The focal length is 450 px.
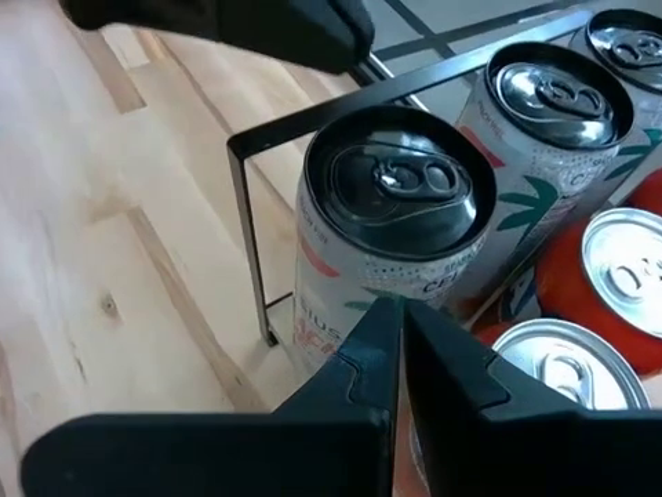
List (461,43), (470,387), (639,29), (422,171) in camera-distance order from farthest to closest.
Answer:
(461,43)
(639,29)
(422,171)
(470,387)

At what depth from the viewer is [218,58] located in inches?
17.28

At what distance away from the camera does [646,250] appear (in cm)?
15.8

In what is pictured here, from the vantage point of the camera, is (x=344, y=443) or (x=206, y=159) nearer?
(x=344, y=443)

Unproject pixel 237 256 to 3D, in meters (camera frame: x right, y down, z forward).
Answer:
(-0.067, 0.005, 0.331)

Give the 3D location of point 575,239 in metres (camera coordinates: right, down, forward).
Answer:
(0.092, -0.003, 0.160)

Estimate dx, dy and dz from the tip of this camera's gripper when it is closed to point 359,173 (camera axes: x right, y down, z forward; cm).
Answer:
(-1.1, -3.9, 2.1)

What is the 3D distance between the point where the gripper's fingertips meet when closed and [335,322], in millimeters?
52

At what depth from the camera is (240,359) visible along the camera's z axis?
29.3cm

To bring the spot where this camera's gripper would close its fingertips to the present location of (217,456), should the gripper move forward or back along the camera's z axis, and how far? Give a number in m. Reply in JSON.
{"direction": "back", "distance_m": 0.073}

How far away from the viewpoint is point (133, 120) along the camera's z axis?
39.0 centimetres

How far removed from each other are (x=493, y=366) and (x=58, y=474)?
0.057 metres

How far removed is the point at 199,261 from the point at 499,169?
235 mm

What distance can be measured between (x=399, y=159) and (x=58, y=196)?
1.010 ft

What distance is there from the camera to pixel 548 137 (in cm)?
13.7

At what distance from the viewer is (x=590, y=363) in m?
0.134

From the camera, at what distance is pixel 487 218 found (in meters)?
0.126

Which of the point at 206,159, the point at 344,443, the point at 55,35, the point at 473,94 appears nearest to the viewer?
the point at 344,443

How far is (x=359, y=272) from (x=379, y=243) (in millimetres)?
13

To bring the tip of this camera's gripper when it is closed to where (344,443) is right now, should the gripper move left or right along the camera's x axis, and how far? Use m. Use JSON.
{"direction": "left", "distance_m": 0.018}

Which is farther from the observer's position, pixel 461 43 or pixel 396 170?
pixel 461 43

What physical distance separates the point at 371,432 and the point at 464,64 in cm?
18.2

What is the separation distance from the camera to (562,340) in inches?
5.45

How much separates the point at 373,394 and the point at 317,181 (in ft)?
0.254

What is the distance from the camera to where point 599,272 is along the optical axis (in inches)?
6.01

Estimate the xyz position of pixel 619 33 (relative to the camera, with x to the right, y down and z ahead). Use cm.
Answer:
(11.9, -8.8, 17.3)

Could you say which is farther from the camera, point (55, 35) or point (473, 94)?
point (55, 35)
